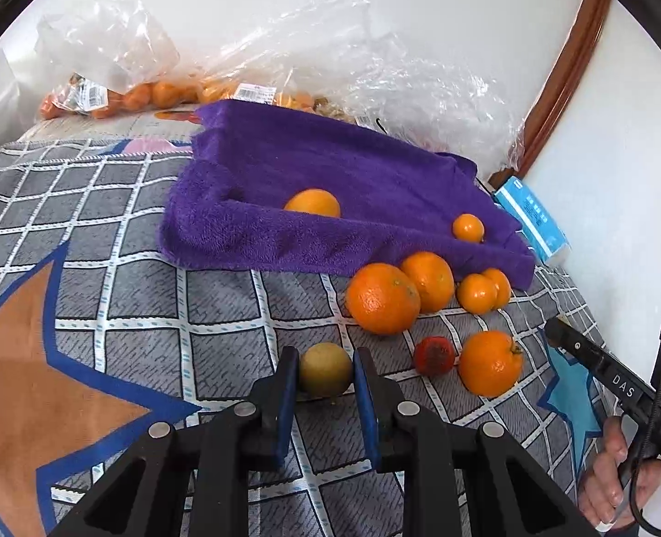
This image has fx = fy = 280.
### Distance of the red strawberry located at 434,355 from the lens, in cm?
The red strawberry located at 434,355 sits 13.9 cm from the camera.

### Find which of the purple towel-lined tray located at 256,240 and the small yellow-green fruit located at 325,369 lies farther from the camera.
Between the small yellow-green fruit located at 325,369 and the purple towel-lined tray located at 256,240, the one that lies farther from the camera is the purple towel-lined tray.

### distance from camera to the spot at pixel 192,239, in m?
The spot at pixel 192,239 is at a depth of 0.132 m.

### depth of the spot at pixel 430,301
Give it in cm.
From where the picture was taken, the spot at pixel 430,301 is about 16.8 cm away.

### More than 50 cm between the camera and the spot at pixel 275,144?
No

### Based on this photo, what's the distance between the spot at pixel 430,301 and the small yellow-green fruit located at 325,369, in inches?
The distance of the spot at pixel 430,301 from the small yellow-green fruit located at 325,369 is about 3.6 in.

